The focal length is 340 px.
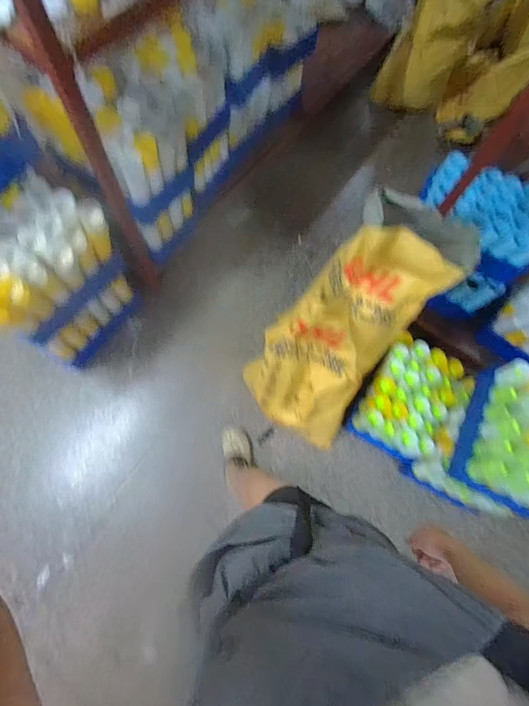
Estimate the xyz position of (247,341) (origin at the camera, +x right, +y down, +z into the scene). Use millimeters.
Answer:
(-72, -46, 1415)

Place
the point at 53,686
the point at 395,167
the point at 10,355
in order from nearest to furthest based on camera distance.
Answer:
the point at 53,686 → the point at 10,355 → the point at 395,167

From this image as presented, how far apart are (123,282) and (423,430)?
3.864ft

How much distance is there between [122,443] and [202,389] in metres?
0.356

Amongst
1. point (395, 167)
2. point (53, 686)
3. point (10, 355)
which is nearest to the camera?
point (53, 686)

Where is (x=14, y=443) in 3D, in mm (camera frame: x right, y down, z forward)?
(-893, 322, 1213)

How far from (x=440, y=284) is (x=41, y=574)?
1.555 metres

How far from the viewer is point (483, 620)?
0.725ft

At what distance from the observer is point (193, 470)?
4.143 feet

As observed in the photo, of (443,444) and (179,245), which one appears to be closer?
(443,444)

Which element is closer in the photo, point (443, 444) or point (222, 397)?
point (443, 444)

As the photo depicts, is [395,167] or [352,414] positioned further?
[395,167]

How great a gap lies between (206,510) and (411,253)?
1.079m

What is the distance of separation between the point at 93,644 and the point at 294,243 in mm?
1708

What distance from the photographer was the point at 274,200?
1.611 meters

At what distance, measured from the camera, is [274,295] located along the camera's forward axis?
4.930 ft

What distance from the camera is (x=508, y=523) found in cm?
120.2

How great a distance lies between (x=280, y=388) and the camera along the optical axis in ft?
3.612

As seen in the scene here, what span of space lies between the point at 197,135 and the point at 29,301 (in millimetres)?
785

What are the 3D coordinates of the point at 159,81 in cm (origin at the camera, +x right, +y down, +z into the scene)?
(-34.1, -87.8, 109.8)

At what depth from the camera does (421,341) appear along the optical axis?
49.07 inches

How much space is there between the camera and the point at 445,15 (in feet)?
5.561

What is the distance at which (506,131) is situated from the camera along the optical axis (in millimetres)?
757
